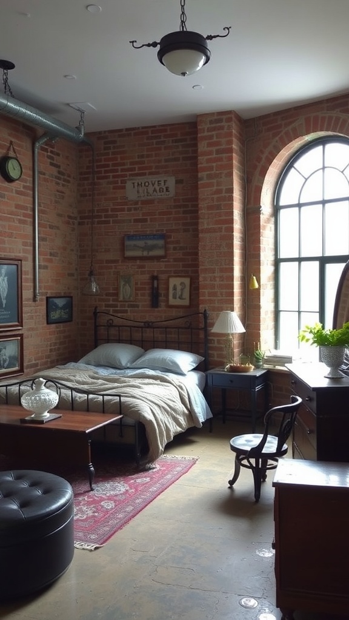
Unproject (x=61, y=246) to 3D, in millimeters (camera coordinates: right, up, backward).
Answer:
(-1346, 761, -6336)

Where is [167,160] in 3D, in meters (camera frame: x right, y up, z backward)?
(-0.08, 1.75, -6.25)

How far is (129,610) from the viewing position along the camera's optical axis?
97.4 inches

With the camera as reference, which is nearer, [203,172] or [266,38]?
[266,38]

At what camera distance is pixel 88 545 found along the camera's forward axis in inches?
122

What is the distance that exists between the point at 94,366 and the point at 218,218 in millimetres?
2094

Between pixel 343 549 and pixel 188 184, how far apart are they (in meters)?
4.62

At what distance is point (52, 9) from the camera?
358cm

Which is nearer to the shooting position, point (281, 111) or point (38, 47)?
point (38, 47)

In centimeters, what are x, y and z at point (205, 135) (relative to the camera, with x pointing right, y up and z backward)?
(34, 190, -580)

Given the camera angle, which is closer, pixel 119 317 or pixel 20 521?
pixel 20 521

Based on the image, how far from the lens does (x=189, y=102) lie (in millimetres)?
5426

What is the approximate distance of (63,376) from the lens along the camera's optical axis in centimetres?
508

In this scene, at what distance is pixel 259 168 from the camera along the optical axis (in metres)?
5.86

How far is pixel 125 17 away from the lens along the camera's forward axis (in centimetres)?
368

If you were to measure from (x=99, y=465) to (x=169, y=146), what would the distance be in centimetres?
373

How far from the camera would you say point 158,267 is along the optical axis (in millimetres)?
6332

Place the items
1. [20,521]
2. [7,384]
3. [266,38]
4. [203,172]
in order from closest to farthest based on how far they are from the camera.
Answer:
[20,521] < [266,38] < [7,384] < [203,172]

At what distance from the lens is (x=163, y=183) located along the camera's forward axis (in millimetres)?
6254

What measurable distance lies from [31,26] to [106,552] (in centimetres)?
355

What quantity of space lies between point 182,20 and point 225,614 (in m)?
3.34

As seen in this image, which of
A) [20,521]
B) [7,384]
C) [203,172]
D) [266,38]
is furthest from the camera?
[203,172]

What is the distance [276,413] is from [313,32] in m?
3.75
